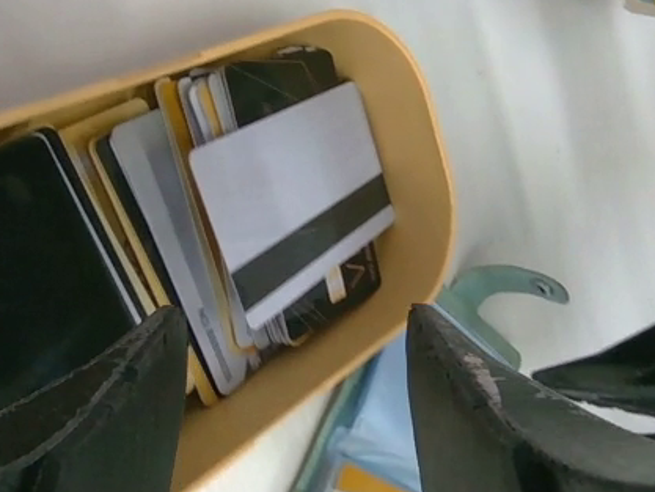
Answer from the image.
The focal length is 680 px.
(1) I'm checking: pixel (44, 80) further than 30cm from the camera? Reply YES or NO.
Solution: NO
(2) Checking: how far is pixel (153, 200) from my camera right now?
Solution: around 18.4cm
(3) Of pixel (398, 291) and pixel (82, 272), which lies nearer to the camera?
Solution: pixel (82, 272)
